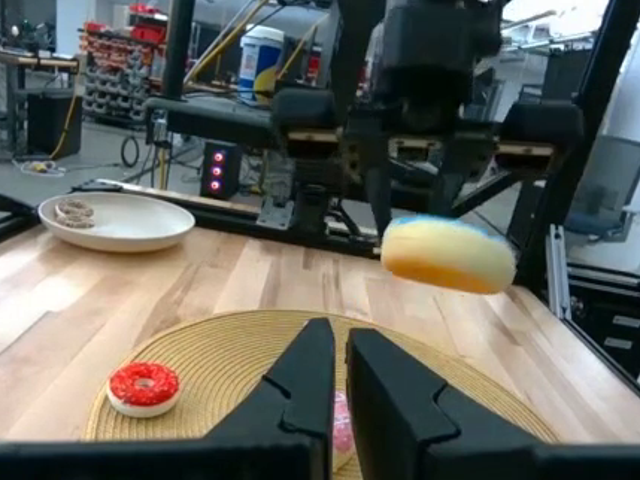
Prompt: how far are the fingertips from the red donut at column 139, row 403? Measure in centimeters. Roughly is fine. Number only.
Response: 25

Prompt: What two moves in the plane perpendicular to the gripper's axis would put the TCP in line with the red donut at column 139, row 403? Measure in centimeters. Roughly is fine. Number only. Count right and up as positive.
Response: (-12, -15)

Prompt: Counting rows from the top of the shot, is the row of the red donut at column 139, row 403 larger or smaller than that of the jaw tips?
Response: larger

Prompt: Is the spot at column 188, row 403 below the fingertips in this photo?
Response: yes

